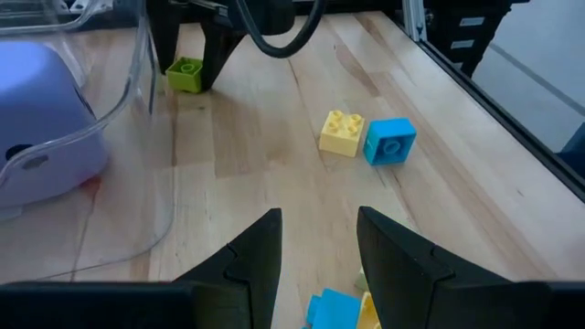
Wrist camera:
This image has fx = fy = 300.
The approach-axis offset between the TCP and the yellow block at (344, 124) is 15 centimetres.
For the tool tip to get to the blue block at (390, 135), move it 6 centimetres right, 0 centimetres up and 12 centimetres forward.
For alignment with the green block at (184, 72), the direction of travel is left.
In end-effector coordinates, the vertical delta from the gripper's pointing axis to the green block at (184, 72) is 4 centimetres up.
